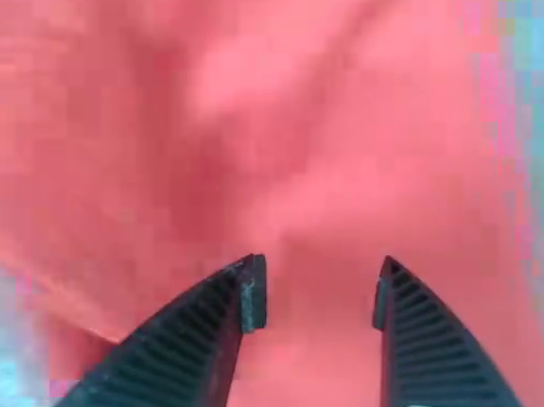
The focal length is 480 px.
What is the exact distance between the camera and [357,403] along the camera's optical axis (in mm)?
167

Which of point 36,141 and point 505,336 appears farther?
point 505,336

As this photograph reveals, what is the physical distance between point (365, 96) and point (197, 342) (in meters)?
0.075

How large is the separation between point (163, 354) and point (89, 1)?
85mm

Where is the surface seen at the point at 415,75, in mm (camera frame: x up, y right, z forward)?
(33, 37, 125)

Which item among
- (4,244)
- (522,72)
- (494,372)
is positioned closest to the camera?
(494,372)

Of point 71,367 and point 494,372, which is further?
point 71,367

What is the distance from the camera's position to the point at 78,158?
0.443 ft

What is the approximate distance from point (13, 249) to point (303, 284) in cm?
8.5

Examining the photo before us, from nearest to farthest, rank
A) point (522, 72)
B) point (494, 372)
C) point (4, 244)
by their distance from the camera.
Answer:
point (494, 372)
point (522, 72)
point (4, 244)

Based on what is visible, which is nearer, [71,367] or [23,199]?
[23,199]

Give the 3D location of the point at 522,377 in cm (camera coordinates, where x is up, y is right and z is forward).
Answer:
(-5.9, 8.6, 16.3)

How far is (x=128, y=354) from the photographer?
94mm

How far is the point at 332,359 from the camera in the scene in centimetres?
16.0

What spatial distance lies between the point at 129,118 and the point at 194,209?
3.0 cm

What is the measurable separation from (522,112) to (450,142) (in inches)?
0.80

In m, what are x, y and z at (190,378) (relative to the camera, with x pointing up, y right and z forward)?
(-0.031, -0.015, 0.089)

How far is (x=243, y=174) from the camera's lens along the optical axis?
0.137 metres

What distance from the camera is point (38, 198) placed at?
139mm

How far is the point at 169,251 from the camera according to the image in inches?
5.74

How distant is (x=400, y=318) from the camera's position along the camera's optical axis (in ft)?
0.347

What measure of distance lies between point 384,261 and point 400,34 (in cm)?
6.0

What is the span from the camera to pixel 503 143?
13.1 centimetres
